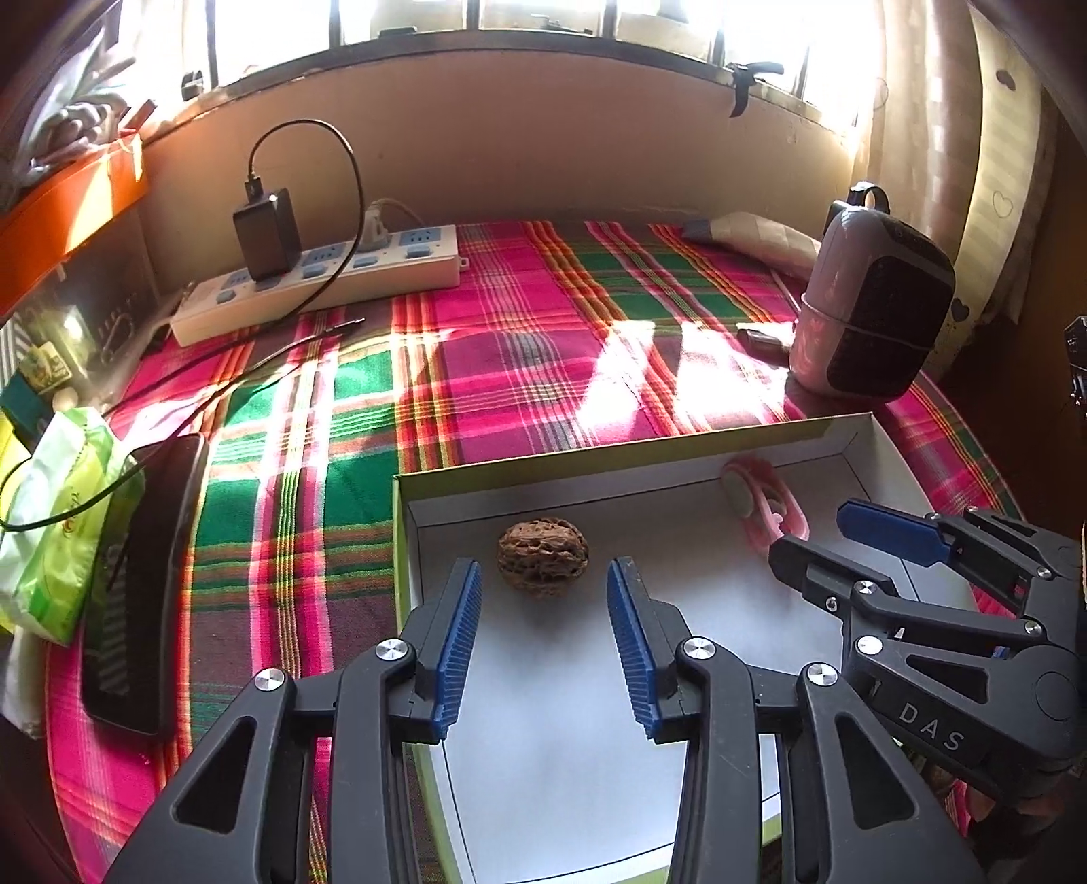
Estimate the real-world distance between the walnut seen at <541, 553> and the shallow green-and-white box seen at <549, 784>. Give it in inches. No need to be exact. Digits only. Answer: 3
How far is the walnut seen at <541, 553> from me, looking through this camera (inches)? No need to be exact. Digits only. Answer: 5
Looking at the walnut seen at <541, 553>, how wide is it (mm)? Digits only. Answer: 31
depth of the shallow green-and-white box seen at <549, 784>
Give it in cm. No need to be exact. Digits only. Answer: 11
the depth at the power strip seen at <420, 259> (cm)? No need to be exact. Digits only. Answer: 27
